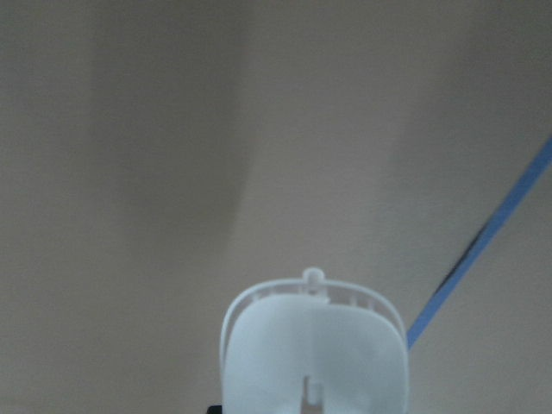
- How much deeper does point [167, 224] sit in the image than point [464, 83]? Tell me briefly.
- It's 3.7 cm farther away.
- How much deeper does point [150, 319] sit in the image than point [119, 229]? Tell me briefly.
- It's 4.0 cm farther away.
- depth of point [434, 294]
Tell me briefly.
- 27.8 cm.
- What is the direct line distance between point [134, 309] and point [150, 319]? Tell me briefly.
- 1.4 cm
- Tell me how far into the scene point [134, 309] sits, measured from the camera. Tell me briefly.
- Roughly 26.9 cm from the viewpoint.
